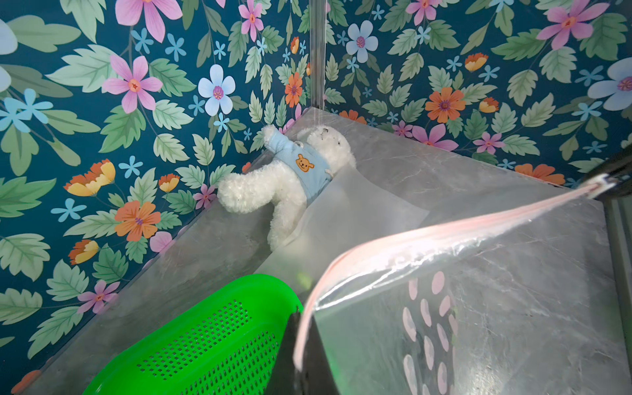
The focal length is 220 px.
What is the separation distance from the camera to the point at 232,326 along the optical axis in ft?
1.088

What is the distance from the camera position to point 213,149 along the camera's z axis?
0.486m

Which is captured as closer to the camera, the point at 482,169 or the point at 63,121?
the point at 63,121

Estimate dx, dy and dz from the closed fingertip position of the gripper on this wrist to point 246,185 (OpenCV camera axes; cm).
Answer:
(-10.1, -7.1, 28.0)

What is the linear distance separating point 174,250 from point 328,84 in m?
0.617

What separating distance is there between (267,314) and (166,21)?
44.2 centimetres

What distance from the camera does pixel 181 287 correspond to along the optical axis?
40.1 centimetres

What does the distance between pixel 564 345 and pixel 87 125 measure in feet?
2.401

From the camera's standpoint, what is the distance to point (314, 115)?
2.239ft

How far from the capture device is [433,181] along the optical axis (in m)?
0.507

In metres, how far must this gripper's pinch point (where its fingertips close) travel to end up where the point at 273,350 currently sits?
0.295

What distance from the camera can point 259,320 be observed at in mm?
350

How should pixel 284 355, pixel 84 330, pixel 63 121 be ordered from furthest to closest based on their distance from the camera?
pixel 84 330 → pixel 63 121 → pixel 284 355

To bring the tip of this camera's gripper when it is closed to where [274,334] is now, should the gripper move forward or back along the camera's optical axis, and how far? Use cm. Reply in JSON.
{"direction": "forward", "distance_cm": 25.1}

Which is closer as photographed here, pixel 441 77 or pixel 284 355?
pixel 284 355

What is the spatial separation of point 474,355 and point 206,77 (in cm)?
61.1

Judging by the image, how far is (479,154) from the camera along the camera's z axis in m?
0.589

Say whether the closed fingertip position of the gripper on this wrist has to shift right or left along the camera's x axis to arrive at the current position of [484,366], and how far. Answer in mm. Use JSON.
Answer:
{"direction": "right", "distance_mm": 252}

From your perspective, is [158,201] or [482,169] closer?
[158,201]

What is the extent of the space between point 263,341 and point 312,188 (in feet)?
0.848

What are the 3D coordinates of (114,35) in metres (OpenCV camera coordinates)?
(-0.250, -0.201, 0.289)

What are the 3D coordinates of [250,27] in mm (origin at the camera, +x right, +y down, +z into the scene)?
(-111, -327, 450)

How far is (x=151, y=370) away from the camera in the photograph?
28.2cm

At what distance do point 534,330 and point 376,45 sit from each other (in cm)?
62.1

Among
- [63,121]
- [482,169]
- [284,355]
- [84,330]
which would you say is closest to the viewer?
[284,355]

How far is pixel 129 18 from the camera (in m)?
0.295

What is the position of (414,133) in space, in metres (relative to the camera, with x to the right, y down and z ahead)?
(0.322, -0.180, 0.652)
